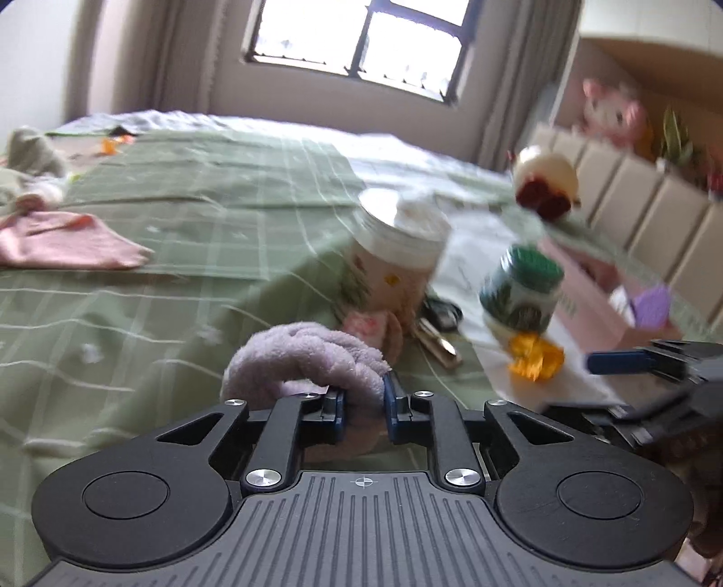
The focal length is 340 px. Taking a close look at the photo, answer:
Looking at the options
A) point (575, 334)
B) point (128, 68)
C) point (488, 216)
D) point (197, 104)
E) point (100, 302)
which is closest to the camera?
point (100, 302)

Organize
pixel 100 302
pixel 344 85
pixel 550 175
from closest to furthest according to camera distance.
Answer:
pixel 100 302, pixel 550 175, pixel 344 85

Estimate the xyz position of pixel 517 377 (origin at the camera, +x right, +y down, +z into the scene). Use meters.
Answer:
(0.138, 0.072, 0.276)

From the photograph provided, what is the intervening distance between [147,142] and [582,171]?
138.2 cm

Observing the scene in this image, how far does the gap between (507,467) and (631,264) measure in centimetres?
103.8

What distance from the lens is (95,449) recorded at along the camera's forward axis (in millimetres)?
111

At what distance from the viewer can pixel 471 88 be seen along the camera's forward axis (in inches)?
73.32

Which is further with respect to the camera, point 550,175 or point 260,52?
point 260,52

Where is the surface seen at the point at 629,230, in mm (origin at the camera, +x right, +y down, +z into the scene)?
(831, -209, 798)

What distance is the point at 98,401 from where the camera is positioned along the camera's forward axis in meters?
0.149

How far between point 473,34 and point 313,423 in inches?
98.76

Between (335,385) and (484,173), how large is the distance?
1340 millimetres

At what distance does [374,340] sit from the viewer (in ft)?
0.790

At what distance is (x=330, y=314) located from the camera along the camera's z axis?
28.9 cm

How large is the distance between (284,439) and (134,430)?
0.115 meters

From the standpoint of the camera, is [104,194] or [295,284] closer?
[295,284]

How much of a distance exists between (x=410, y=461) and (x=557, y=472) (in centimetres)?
14.1

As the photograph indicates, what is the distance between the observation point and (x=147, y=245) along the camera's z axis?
29.0 centimetres

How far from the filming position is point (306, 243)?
37.2 cm

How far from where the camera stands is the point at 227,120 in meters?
0.992

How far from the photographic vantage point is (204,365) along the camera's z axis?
18.2 centimetres

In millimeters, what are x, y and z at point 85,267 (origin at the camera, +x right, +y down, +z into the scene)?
(-249, -27, 228)

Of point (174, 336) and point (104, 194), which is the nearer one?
point (174, 336)
